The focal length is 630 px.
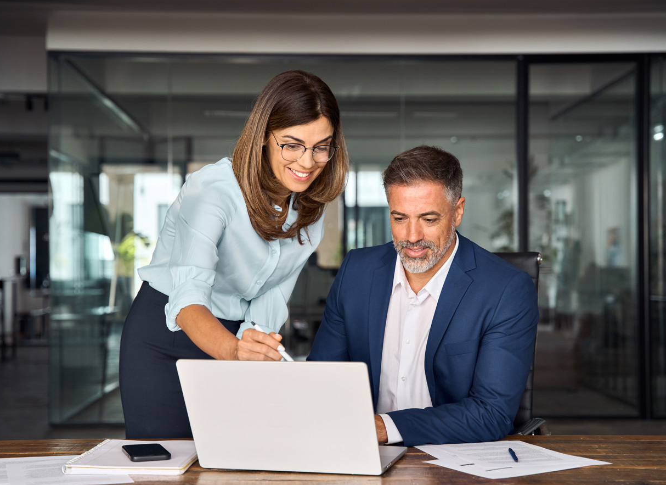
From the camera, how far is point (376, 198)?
4.75 metres

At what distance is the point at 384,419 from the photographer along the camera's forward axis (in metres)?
1.37

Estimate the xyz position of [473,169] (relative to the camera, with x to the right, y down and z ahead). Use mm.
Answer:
(1071, -558, 4816)

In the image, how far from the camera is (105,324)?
4.68 metres

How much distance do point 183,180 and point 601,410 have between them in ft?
11.9

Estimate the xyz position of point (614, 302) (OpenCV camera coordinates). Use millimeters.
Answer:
(2191, 471, 4922)

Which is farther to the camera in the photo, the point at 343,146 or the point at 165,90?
the point at 165,90

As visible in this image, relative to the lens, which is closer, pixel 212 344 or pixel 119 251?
pixel 212 344

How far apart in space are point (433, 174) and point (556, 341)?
140 inches

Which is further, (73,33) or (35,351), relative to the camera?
(35,351)

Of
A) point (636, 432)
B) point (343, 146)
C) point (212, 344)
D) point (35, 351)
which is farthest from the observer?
point (35, 351)

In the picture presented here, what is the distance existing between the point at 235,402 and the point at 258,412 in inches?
1.6

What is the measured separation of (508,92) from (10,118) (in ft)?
19.3

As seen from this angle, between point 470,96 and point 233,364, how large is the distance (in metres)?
4.18

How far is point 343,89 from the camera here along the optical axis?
15.5 feet

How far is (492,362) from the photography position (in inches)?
62.6

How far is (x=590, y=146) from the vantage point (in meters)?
4.92

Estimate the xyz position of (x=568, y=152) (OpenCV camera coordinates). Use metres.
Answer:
(1.82, -0.69, 4.90)

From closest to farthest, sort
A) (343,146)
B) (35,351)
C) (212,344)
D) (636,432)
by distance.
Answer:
(212,344) → (343,146) → (636,432) → (35,351)

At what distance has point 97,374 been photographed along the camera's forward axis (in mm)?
4638

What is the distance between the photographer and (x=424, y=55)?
185 inches

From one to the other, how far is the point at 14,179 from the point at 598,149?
9.30 m

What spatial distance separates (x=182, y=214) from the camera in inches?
60.5
